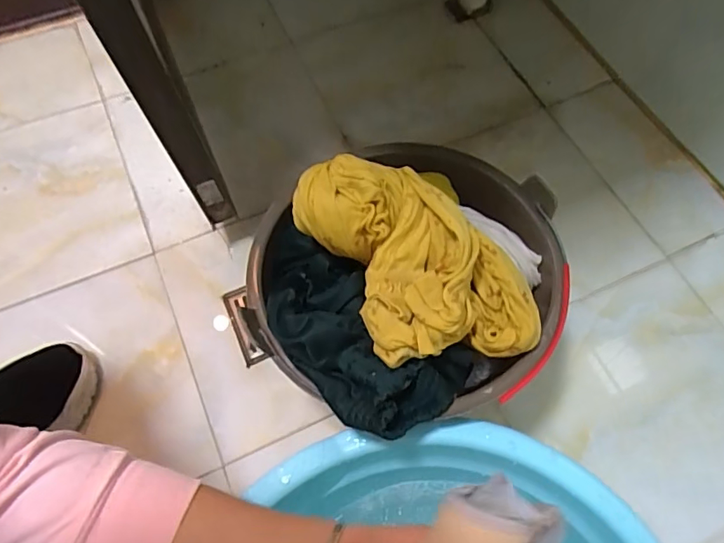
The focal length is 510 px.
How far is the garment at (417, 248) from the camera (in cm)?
39.2
